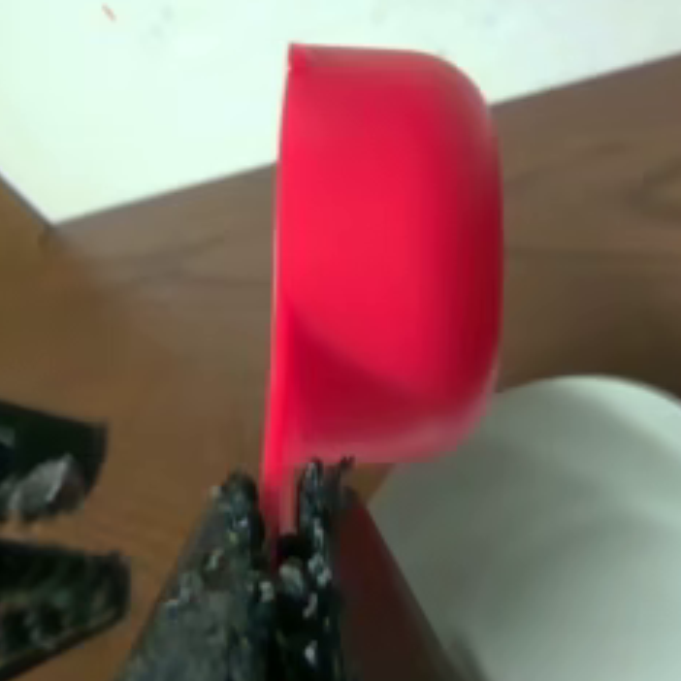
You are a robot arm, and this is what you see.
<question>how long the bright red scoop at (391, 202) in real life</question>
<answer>Roughly 4.7 cm.</answer>
